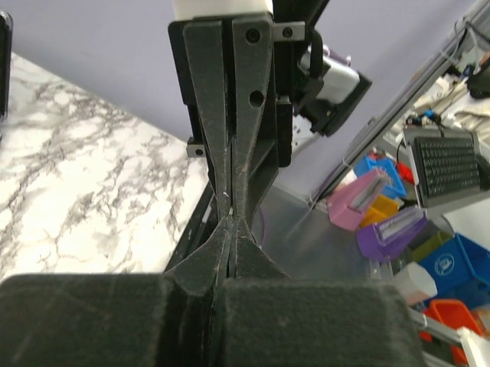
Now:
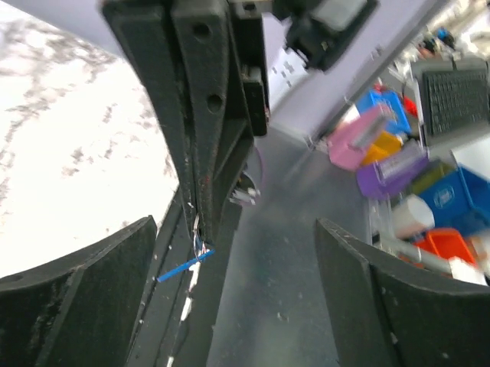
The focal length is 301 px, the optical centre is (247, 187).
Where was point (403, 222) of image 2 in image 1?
[405, 289]
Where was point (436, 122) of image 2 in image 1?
[431, 184]
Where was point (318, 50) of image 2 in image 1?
[322, 116]
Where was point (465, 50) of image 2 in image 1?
[452, 125]
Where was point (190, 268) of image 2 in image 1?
hidden
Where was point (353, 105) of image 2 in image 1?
[351, 169]
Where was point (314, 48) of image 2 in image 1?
[318, 115]
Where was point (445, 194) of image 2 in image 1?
[445, 262]
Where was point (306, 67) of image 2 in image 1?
[312, 130]
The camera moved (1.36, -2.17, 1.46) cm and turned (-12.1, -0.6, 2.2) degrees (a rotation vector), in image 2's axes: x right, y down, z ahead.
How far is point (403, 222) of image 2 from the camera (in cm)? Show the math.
In image 1: (405, 289)
Lens distortion: small
With the camera's turn undone = (405, 289) rotated by (12.1, 0.6, -2.2) degrees = (404, 216)
Disparity in y = 216 − 222 = -6 px, too small to triangulate
Estimated depth ≈ 191.8 cm
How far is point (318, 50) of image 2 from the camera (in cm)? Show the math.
In image 1: (322, 116)
Lens distortion: small
With the camera's turn undone = (322, 116) rotated by (12.1, 0.6, -2.2) degrees = (327, 41)
Disparity in x = 327 − 318 = 9 px, too small to triangulate
Estimated depth ≈ 47.6 cm
